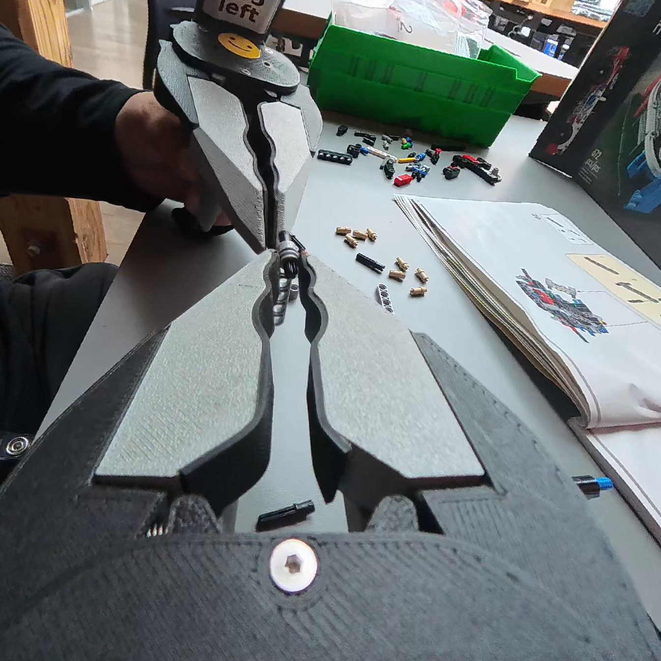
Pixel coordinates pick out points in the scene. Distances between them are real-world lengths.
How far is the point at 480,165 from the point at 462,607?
544 mm

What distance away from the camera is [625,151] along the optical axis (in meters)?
0.490

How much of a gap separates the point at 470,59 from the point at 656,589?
54.2cm

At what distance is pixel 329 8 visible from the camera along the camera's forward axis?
69.2cm

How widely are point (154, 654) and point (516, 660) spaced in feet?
0.128

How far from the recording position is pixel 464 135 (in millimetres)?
569

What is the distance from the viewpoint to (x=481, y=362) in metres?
0.270

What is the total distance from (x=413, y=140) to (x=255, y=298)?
1.686 ft

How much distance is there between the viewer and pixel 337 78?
1.662ft

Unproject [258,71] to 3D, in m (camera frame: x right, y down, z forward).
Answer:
(-0.041, -0.146, 0.203)

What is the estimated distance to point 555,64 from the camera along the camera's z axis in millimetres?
869

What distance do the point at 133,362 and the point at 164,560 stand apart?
0.045m

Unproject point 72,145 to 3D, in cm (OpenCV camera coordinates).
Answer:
(-18.4, -13.4, 25.1)

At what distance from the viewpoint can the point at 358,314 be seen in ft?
0.338

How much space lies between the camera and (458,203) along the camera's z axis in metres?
0.424

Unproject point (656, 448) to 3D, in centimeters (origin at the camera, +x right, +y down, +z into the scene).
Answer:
(18.0, 6.3, 25.1)

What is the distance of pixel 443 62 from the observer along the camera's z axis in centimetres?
49.1
